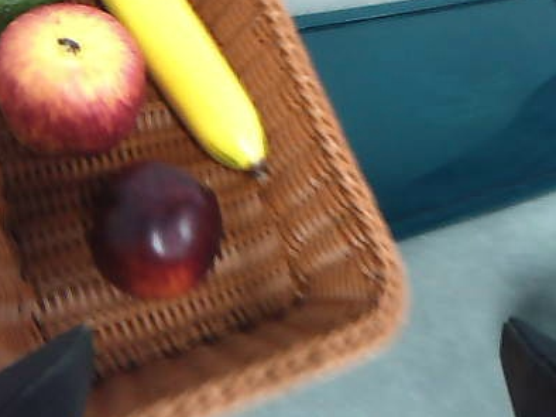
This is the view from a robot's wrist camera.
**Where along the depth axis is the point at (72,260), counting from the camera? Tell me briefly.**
Somewhere near 32.5cm.

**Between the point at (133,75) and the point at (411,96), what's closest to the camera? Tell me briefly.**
The point at (133,75) is nearer the lens.

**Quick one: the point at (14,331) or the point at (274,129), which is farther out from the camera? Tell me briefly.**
I'd go with the point at (274,129).

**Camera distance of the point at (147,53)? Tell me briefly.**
Looks like 33.7cm.

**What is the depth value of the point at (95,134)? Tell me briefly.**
It's roughly 30.5cm from the lens.

